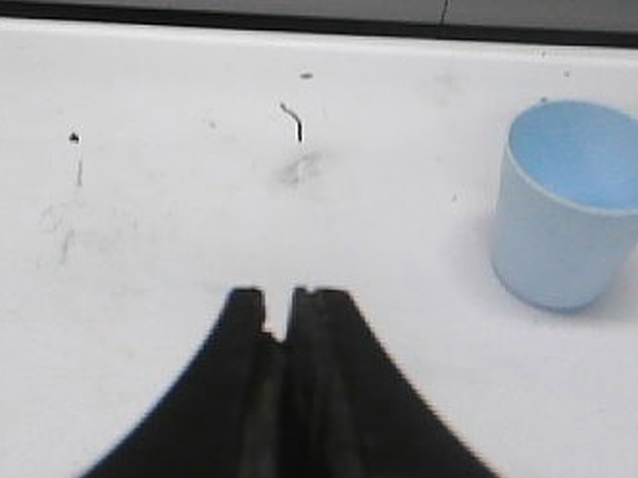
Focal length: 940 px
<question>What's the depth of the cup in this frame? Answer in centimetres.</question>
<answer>46.8 centimetres</answer>
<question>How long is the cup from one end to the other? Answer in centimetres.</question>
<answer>10.0 centimetres</answer>
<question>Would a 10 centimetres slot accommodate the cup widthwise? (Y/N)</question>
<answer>Y</answer>
